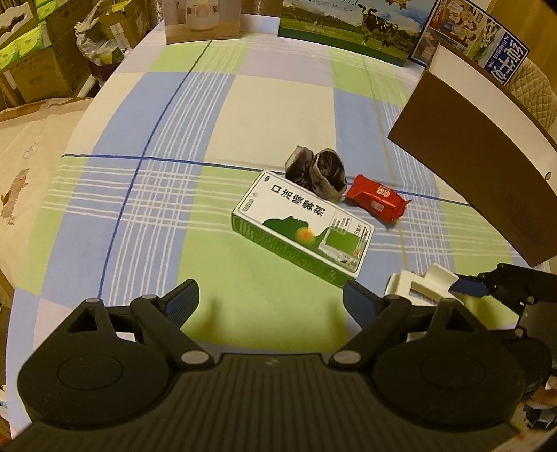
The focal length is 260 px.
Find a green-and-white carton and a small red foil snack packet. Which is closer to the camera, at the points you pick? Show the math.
Green-and-white carton: pixel (279, 215), depth ≈ 21.3 cm
Small red foil snack packet: pixel (379, 200), depth ≈ 24.1 cm
Comparison: 21.3 < 24.1
Closer to the camera: green-and-white carton
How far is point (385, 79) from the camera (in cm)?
39.2
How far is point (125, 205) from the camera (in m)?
0.231
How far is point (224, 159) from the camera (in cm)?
26.8
